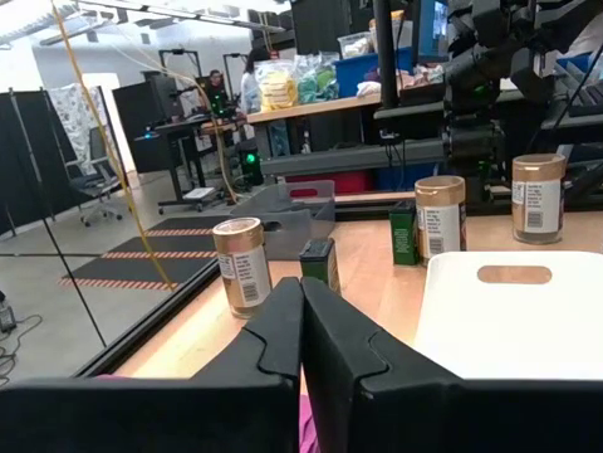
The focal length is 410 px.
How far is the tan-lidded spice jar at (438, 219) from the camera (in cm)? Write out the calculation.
Physical span ~ 5.7 cm
Edges: (417, 221), (466, 217)
Apparent span = sqrt((466 - 417)**2 + (221 - 217)**2) = 49 px
Distance = focal length * physical span / apparent span = 410 * 5.7 / 49 = 47.7 cm
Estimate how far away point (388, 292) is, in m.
0.485
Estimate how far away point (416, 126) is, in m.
1.279
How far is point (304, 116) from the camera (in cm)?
255.8
